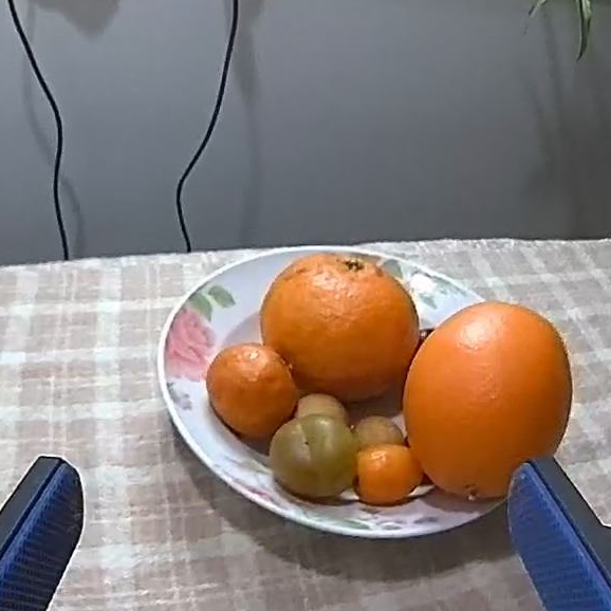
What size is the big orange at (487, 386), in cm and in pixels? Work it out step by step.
Real size ≈ 7.3 cm
Edge pixels: (487, 302), (487, 497)
Size in pixels = 497 - 302 = 195 px
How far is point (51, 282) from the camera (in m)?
0.36
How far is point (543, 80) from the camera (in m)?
0.59
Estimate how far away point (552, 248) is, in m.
0.46
